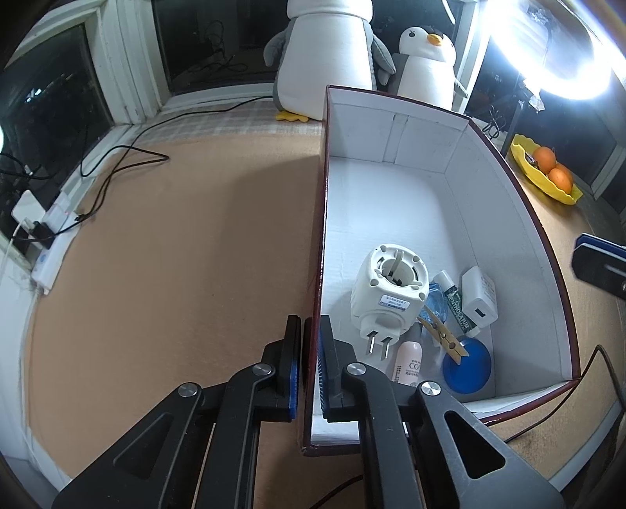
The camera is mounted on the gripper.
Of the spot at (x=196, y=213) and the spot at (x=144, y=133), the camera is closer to the spot at (x=196, y=213).
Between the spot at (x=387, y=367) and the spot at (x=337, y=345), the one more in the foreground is the spot at (x=337, y=345).
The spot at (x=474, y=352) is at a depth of 16.2 cm.
